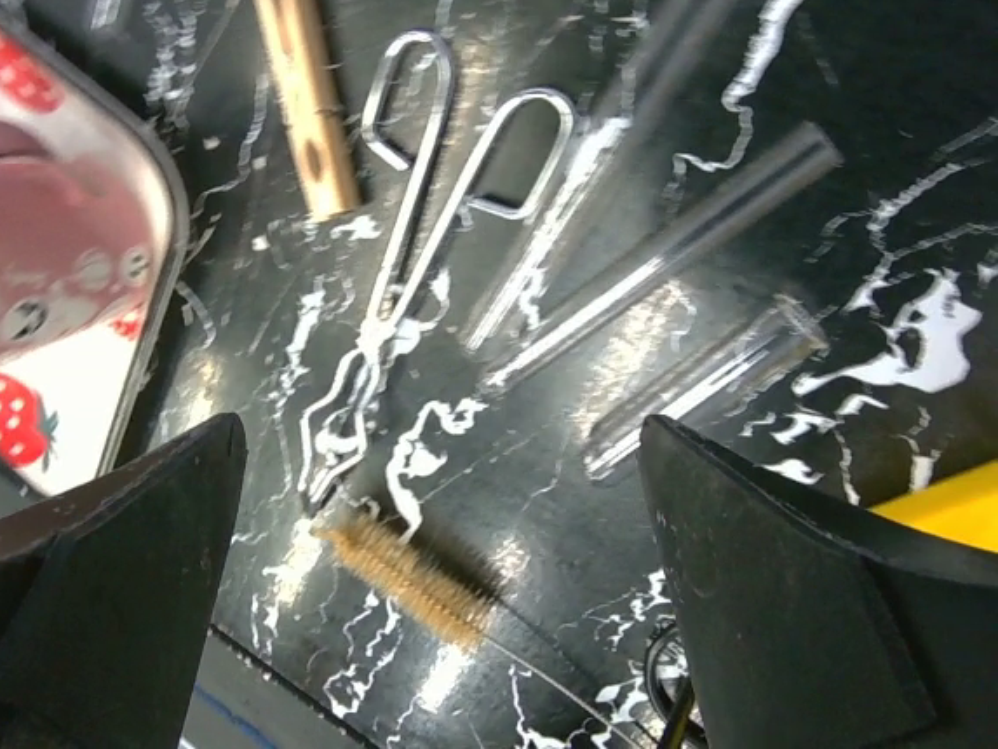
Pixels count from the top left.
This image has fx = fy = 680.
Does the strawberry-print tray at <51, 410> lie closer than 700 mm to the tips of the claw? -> Yep.
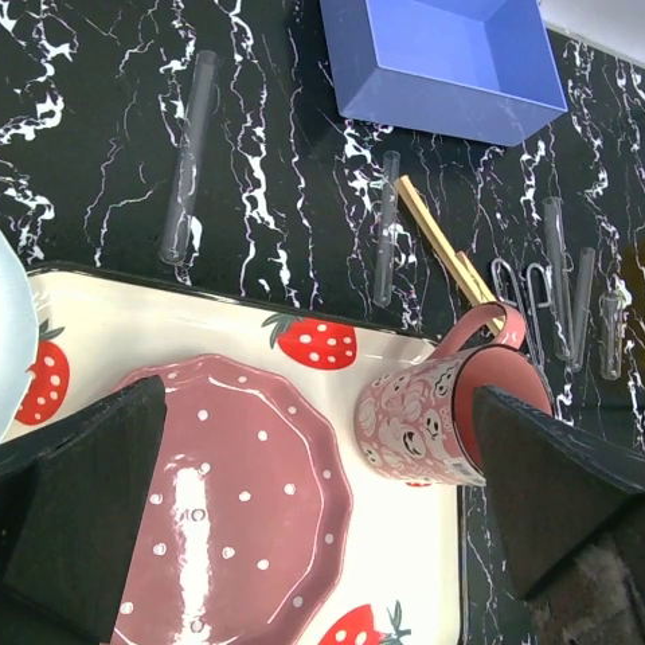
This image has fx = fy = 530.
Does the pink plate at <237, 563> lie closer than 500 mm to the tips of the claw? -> Yep.
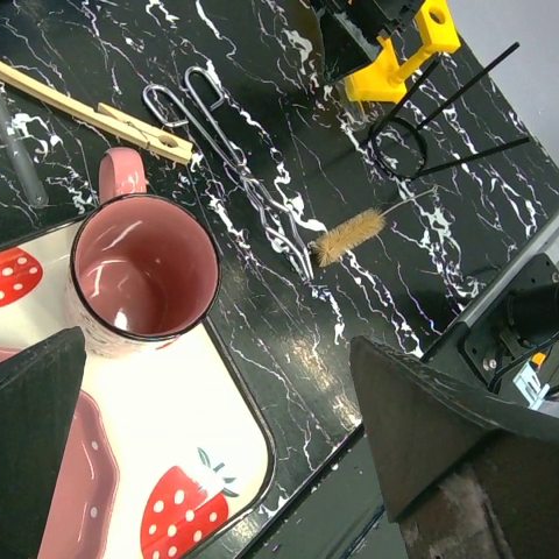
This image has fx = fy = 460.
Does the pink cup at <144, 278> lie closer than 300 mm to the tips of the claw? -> Yep.
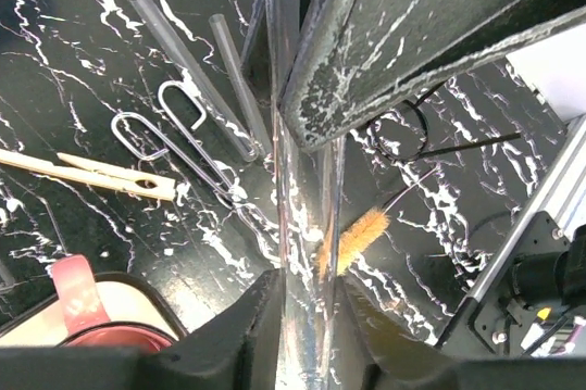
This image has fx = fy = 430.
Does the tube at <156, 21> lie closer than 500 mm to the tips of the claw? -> Yep.
